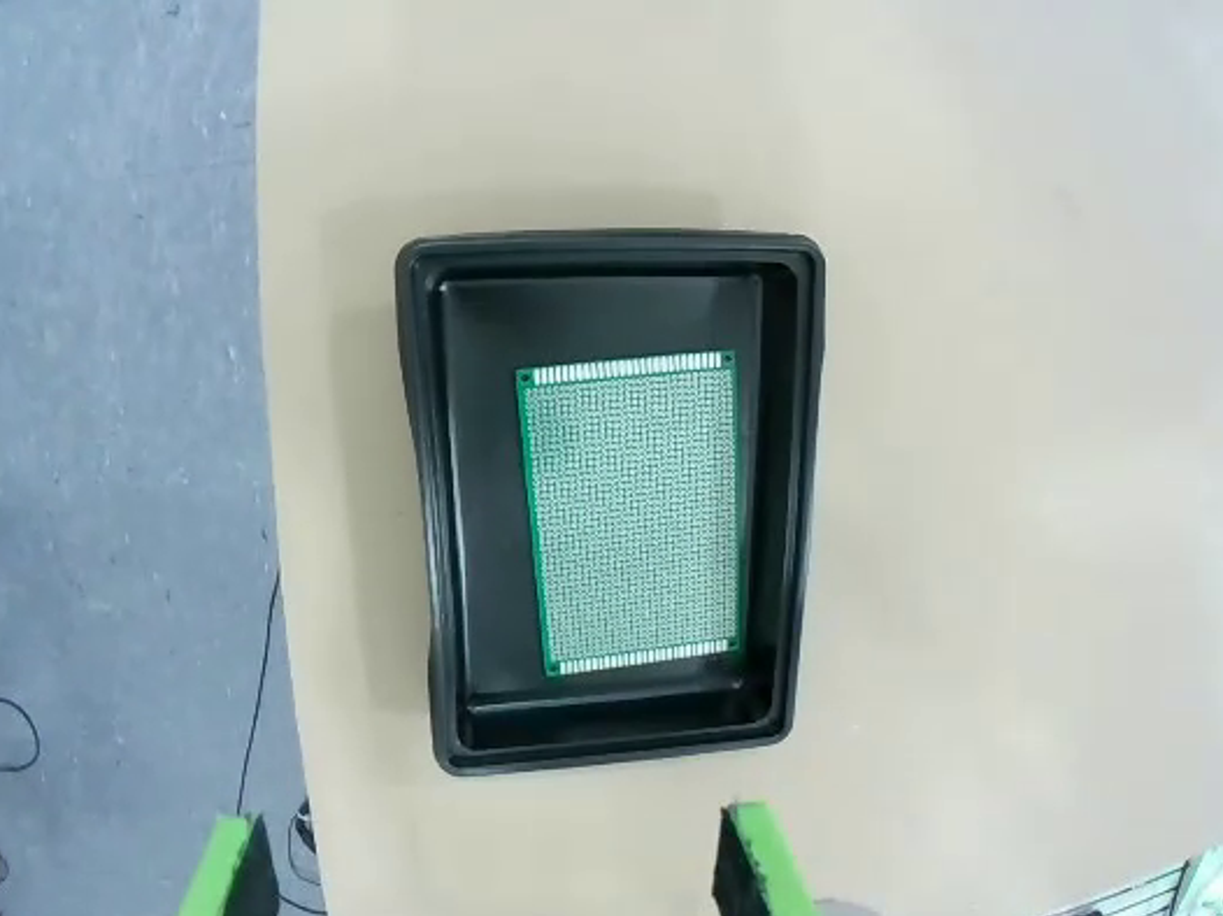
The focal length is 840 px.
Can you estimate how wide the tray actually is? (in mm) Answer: 133mm
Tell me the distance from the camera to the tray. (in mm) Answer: 273mm
